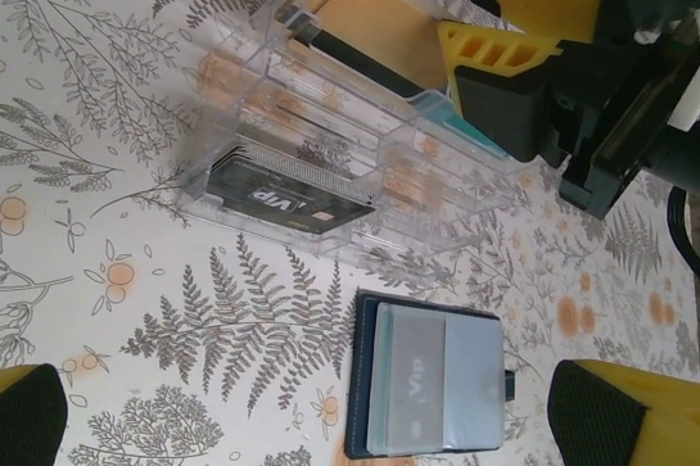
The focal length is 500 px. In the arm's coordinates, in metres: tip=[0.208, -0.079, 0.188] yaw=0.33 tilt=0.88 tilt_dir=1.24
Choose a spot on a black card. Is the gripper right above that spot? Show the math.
Black card: at (287, 191)
Going straight down, the gripper lands at: (79, 338)
Offset right in the image ~ 0.089 m
Offset up in the image ~ 0.073 m
Image right, in the arm's axes = (cos(yaw), sin(yaw)) = (cos(0.33), sin(0.33)) = (0.946, 0.324)
Image up, in the arm's axes = (-sin(yaw), cos(yaw)) = (-0.324, 0.946)
Move = offset right * image right + offset up * image up = 0.089 * (0.946, 0.324) + 0.073 * (-0.324, 0.946) = (0.061, 0.098) m
Goal = tip + move = (0.208, -0.079) + (0.061, 0.098) = (0.269, 0.019) m
Length of the move = sqrt(0.061**2 + 0.098**2) = 0.115 m
Lined up (within 0.02 m)? 0.115 >= 0.02, so no
